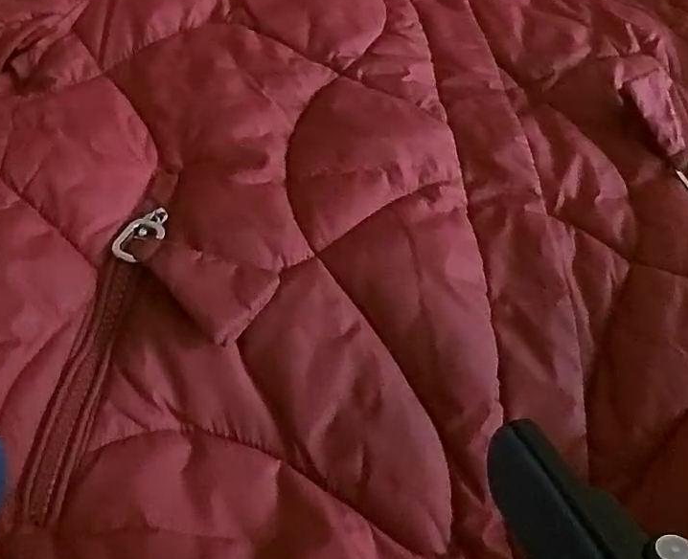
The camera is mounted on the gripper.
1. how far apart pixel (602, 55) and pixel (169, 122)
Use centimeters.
27.1
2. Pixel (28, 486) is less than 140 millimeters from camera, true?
no
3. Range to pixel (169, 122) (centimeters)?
27.3
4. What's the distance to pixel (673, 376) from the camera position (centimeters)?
23.9
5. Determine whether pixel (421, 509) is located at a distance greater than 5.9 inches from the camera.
yes
